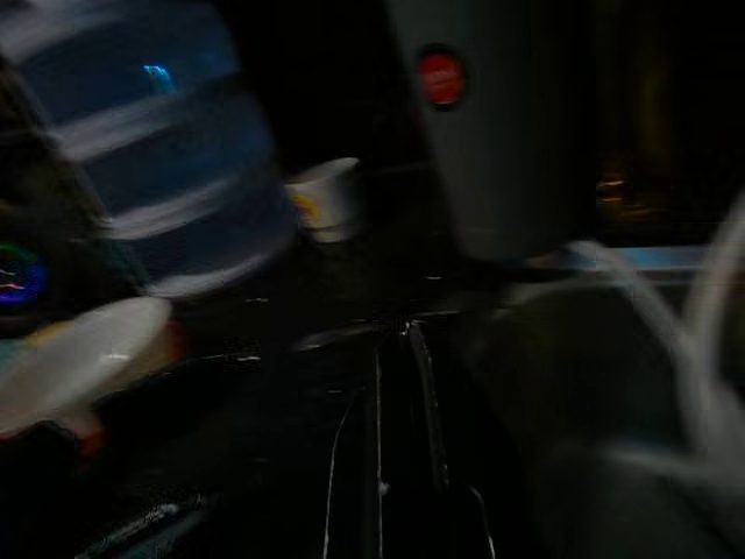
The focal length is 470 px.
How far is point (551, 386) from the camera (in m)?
0.390
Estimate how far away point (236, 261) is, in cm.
56.3
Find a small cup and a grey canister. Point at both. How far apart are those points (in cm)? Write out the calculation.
Small cup: pixel (326, 199), depth ≈ 53.0 cm
Grey canister: pixel (501, 128), depth ≈ 33.1 cm
Difference across the image ≈ 14.6 cm
Depth difference = 53.0 - 33.1 = 19.9 cm
Distance = √(difference across the image² + depth difference²) = √(14.6² + 19.9²) = 24.7 cm
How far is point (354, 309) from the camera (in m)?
0.400
